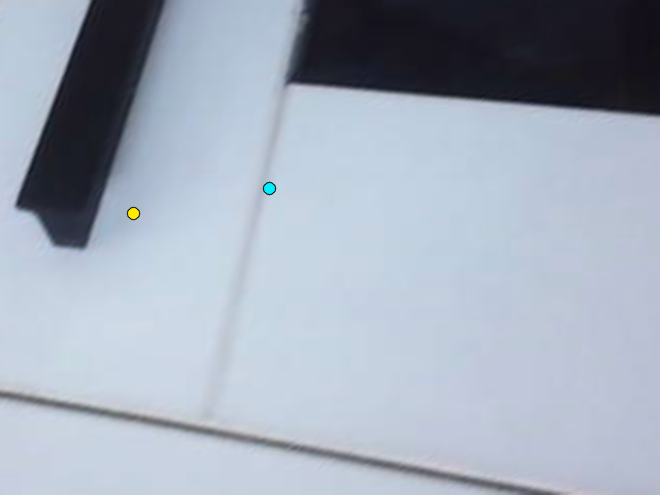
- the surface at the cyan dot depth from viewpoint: 0.167 meters
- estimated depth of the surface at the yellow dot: 0.166 meters
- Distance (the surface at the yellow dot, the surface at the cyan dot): 0.025 meters
